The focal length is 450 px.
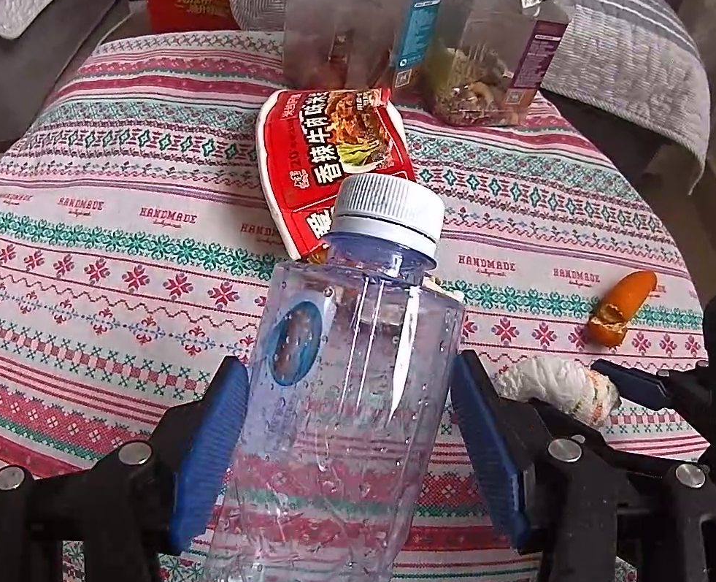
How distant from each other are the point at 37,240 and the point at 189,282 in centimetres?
12.6

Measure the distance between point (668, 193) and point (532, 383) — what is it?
0.824 metres

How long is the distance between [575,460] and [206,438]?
73 millimetres

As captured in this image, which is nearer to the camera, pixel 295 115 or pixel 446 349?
pixel 446 349

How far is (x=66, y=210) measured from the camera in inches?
10.46

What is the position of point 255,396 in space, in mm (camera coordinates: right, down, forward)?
(-26, 27, 109)

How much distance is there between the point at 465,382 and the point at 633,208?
32.6cm

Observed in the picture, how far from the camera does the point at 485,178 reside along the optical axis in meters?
0.322

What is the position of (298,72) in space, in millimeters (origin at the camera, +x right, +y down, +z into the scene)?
(-47, -174, 329)

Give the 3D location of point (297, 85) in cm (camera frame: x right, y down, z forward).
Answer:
(-5.0, -16.8, 33.9)

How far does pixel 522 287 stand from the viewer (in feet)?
0.942

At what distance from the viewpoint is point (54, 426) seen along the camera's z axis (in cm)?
20.1

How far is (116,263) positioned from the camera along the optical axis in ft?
0.828

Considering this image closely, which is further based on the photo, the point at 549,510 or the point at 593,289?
the point at 593,289

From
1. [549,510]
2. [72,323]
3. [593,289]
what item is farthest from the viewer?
[593,289]

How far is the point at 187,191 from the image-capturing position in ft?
0.922

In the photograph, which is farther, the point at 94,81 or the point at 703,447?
the point at 94,81

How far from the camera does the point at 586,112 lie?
43.7 cm

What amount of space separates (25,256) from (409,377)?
0.922 ft

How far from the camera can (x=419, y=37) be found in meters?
0.301

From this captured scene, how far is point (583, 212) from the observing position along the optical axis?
32.9 centimetres

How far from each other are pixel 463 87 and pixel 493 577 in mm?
342

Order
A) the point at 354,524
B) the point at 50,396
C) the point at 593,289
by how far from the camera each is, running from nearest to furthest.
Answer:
the point at 354,524 < the point at 50,396 < the point at 593,289
